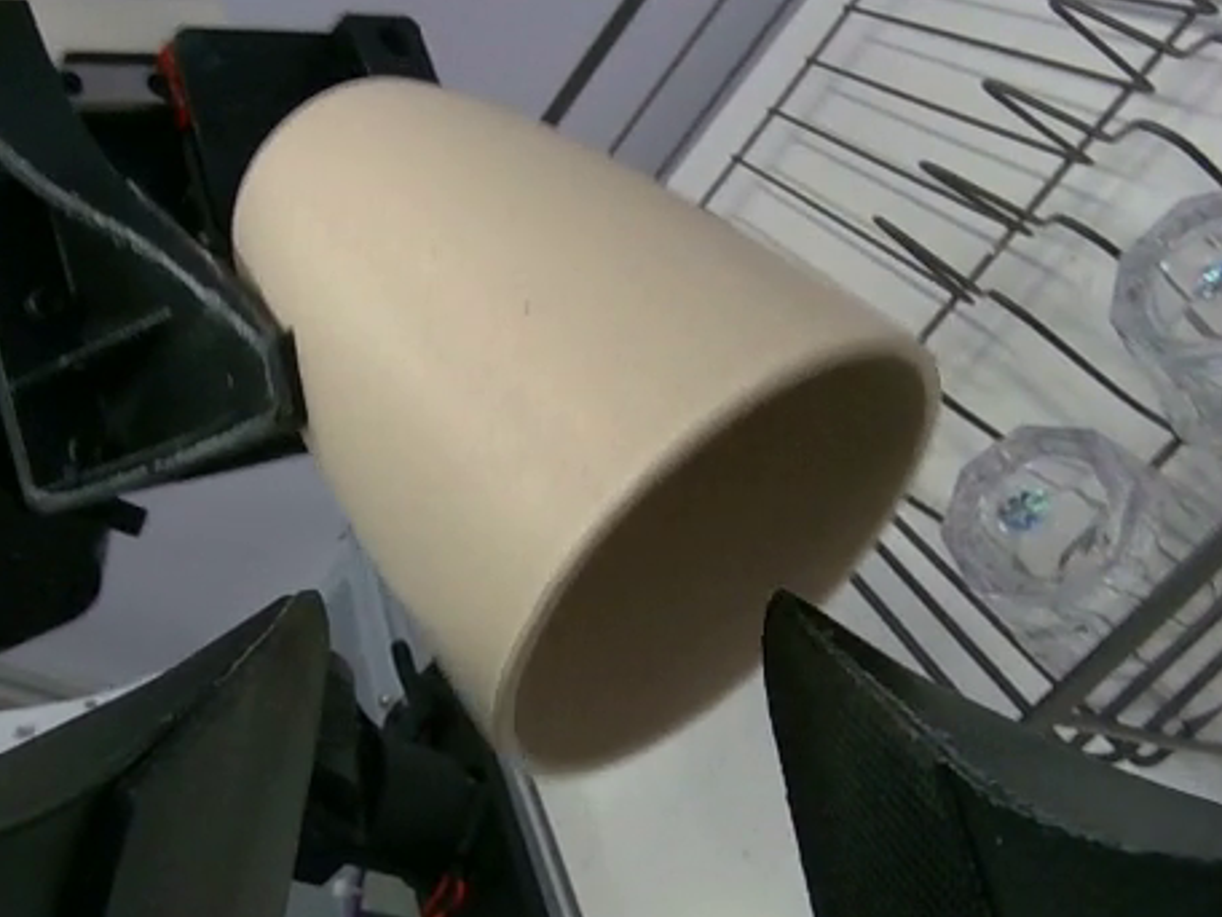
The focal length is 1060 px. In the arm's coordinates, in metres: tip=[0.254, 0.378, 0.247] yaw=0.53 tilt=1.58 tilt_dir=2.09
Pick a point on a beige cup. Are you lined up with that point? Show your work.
Beige cup: at (601, 424)
Going straight down, the gripper lands at: (539, 596)
Gap right in the image: about 0.033 m
Gap up in the image: about -0.001 m
Image right, in the arm's axes = (cos(yaw), sin(yaw)) = (cos(0.53), sin(0.53)) = (0.863, 0.506)
Image up, in the arm's axes = (-sin(yaw), cos(yaw)) = (-0.506, 0.863)
Move = gap right * image right + gap up * image up = 0.033 * (0.863, 0.506) + (-0.001) * (-0.506, 0.863) = (0.029, 0.016) m
Goal = tip + move = (0.254, 0.378) + (0.029, 0.016) = (0.283, 0.394) m
Distance to move = sqrt(0.029^2 + 0.016^2) = 0.033 m
Lined up (within 0.02 m)? 0.033 >= 0.02, so no
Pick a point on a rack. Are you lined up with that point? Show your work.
Rack: at (1054, 36)
Going straight down, the gripper lands at: (539, 596)
Gap right in the image: about 0.074 m
Gap up in the image: about 0.339 m
Image right, in the arm's axes = (cos(yaw), sin(yaw)) = (cos(0.53), sin(0.53)) = (0.863, 0.506)
Image up, in the arm's axes = (-sin(yaw), cos(yaw)) = (-0.506, 0.863)
Move = gap right * image right + gap up * image up = 0.074 * (0.863, 0.506) + 0.339 * (-0.506, 0.863) = (-0.108, 0.330) m
Goal = tip + move = (0.254, 0.378) + (-0.108, 0.330) = (0.146, 0.708) m
Distance to move = sqrt((-0.108)^2 + 0.330^2) = 0.347 m
Lined up (within 0.02 m)? 0.347 >= 0.02, so no
